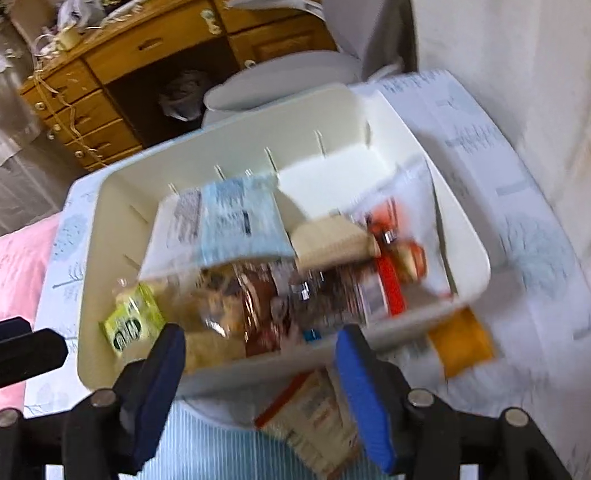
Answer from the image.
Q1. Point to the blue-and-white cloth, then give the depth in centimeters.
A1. 202,473, 24 centimeters

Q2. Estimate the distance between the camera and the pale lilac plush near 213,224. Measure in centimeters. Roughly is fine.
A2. No pale lilac plush in view

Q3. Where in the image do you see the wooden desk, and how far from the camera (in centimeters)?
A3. 157,40, 92 centimeters

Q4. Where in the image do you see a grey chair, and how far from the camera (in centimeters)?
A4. 287,80, 48 centimeters

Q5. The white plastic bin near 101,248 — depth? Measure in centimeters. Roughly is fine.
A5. About 31 centimeters

